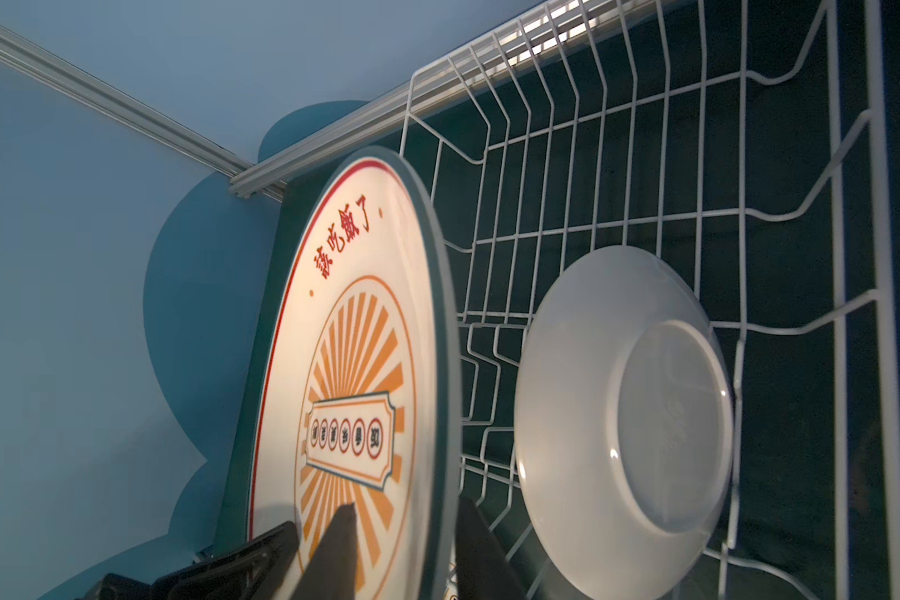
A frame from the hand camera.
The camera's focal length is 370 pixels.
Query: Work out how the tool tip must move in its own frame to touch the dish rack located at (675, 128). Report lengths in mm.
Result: 240 millimetres to the right, 76 millimetres up and 297 millimetres forward
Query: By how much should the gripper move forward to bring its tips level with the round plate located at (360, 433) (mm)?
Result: roughly 48 millimetres
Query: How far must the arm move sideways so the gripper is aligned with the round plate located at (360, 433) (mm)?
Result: 15 millimetres to the left
